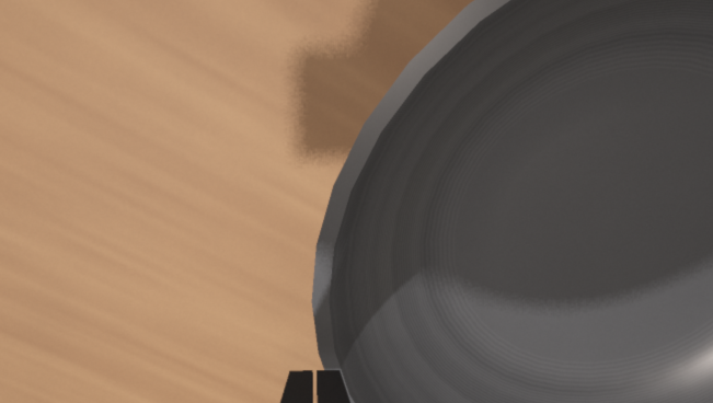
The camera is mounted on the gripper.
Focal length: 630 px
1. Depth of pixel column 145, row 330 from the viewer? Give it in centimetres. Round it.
It's about 14 centimetres away.
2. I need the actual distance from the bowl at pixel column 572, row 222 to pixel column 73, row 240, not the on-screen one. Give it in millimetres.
Straight line: 104 millimetres.
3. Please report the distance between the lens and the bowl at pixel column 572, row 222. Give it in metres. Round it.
Somewhere near 0.13 metres.
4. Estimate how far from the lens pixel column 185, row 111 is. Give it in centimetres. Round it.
Roughly 12 centimetres.
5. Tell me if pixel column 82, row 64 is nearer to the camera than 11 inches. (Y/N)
Y
